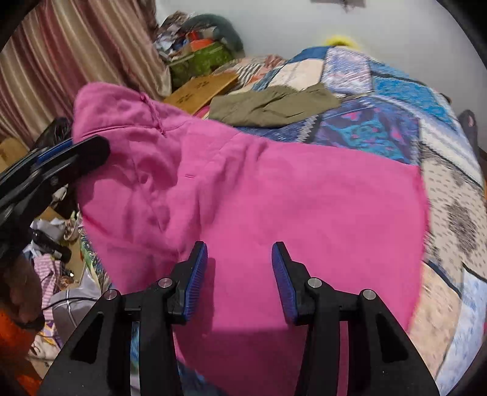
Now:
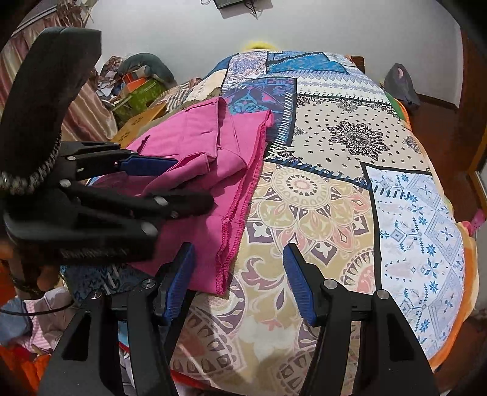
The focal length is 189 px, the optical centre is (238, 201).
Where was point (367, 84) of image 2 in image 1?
[470, 155]
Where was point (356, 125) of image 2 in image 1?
[463, 209]
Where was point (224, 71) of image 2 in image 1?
[321, 62]
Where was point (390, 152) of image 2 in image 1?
[476, 253]
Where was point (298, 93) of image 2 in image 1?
[423, 142]
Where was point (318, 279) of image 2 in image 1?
on the gripper
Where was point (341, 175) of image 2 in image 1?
[454, 283]
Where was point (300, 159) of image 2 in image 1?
[441, 261]
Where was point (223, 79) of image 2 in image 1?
[320, 71]
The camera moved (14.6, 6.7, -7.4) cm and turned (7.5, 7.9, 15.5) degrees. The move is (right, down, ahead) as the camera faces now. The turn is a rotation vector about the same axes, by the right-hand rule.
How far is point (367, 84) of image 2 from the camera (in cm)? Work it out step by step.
Match in image 1: (470, 155)
Lens distortion: too large to triangulate
Depth ≈ 30.7 cm
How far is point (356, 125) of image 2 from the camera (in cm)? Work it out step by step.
Match in image 1: (463, 209)
Lens distortion: too large to triangulate
Depth ≈ 26.3 cm
